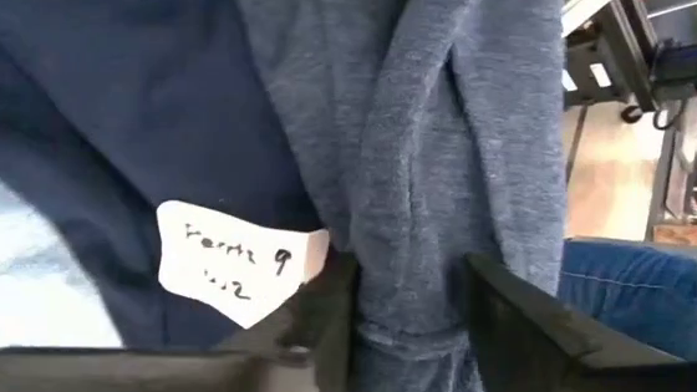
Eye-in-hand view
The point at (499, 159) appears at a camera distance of 107 mm.
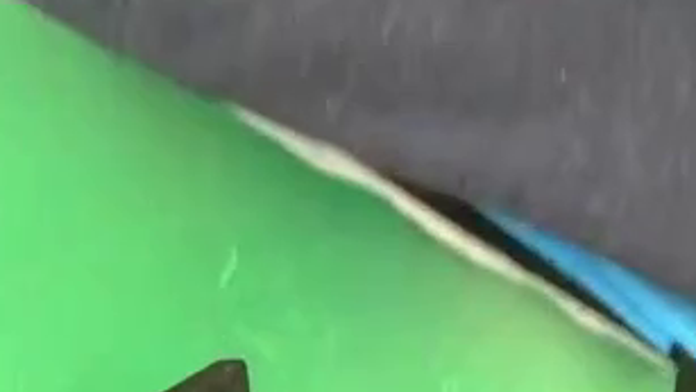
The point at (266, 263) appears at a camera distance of 303 mm.
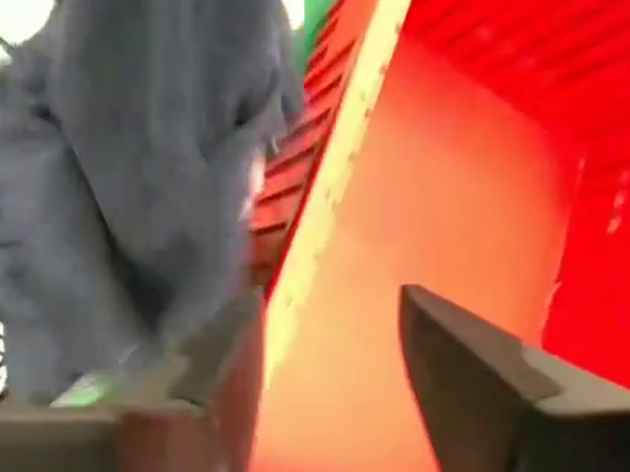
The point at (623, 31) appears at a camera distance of 470 mm.
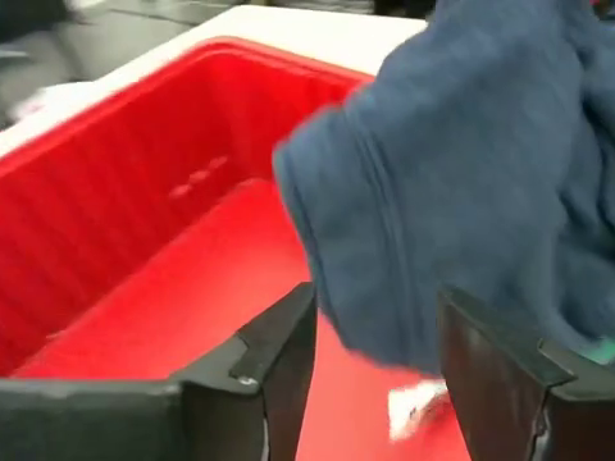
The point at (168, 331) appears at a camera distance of 472 mm.
